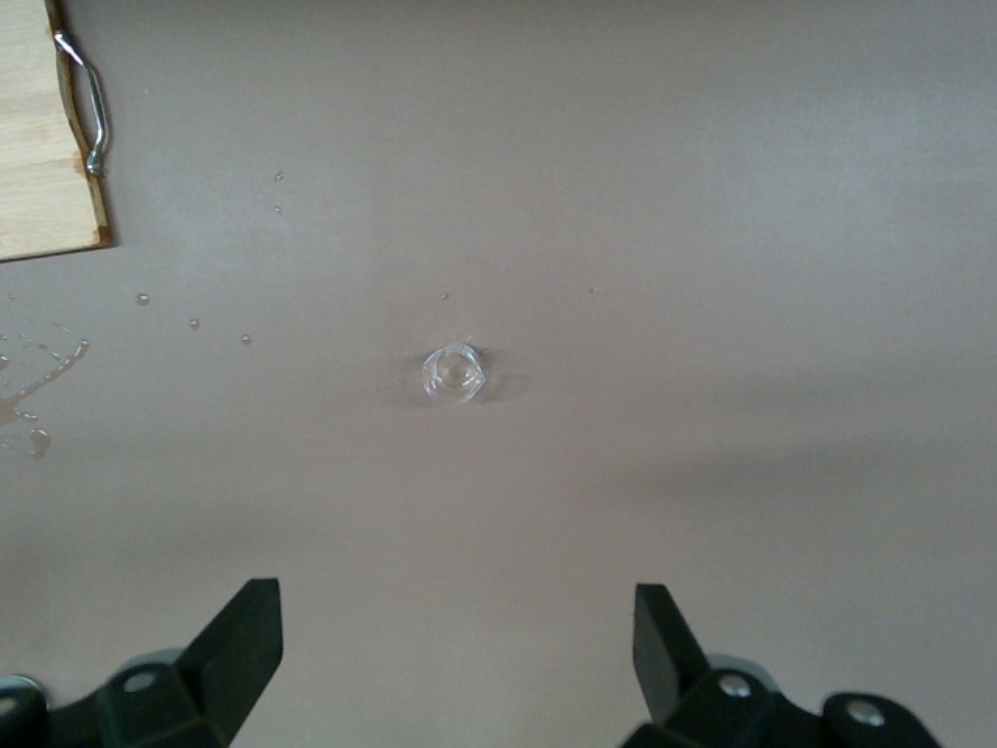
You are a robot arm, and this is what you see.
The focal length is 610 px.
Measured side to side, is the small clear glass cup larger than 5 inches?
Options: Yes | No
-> No
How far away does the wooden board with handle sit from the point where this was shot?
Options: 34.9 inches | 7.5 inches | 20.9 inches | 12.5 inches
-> 20.9 inches
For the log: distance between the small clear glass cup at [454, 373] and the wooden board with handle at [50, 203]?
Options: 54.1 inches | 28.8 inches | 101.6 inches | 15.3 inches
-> 15.3 inches
